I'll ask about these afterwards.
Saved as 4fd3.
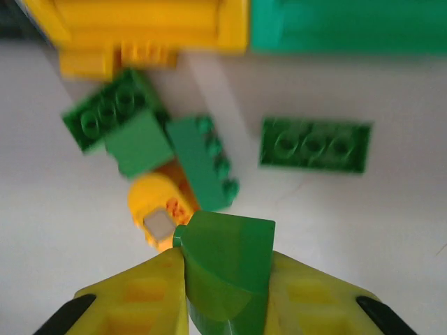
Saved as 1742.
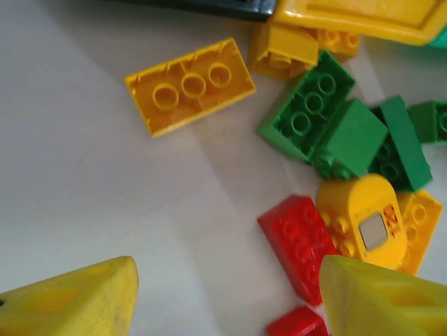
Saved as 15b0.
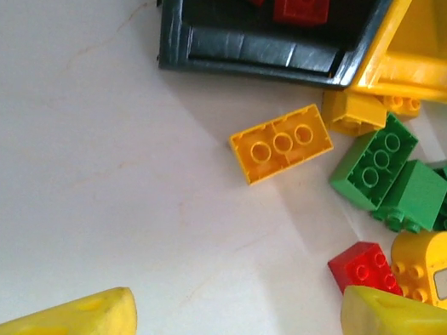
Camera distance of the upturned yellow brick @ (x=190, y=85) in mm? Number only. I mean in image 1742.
145
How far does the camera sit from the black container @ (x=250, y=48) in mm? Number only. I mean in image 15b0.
191
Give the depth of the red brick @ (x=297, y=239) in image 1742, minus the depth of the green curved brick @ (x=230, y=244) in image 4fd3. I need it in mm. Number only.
71
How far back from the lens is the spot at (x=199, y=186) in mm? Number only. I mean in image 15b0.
210
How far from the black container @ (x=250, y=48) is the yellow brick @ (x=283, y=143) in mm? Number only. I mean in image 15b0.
60
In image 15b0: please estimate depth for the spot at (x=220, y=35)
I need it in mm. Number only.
183
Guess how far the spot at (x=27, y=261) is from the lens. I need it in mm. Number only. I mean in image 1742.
137
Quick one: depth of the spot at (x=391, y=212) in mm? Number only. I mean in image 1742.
171
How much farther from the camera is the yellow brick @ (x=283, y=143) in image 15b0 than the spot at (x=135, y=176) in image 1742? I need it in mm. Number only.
55
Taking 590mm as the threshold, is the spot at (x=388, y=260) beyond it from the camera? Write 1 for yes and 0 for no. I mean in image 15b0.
0
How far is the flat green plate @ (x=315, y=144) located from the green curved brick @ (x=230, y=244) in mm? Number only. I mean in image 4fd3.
103
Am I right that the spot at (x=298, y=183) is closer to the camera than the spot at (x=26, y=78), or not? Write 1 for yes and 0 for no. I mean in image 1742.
0
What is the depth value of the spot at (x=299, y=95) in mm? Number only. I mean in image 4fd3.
182
